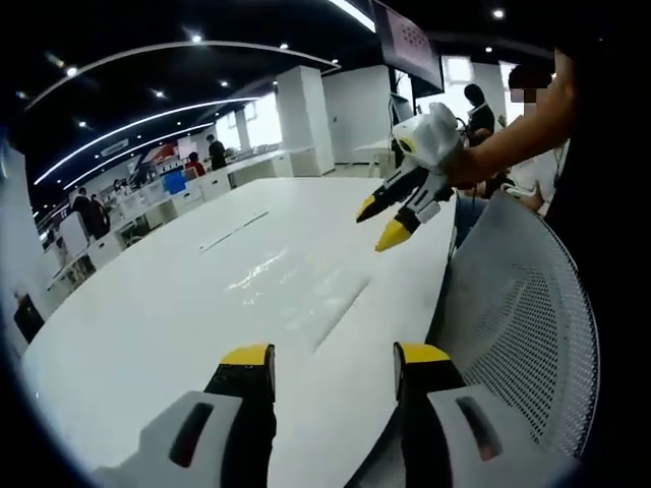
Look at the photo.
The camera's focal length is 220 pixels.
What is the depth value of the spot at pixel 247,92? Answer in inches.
165.0 inches
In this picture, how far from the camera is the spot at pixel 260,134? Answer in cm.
499.4 centimetres
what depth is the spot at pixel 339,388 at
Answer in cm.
20.5 centimetres
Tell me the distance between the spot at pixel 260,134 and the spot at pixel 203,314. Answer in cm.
584.8 centimetres
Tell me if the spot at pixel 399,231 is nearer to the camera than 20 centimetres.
no
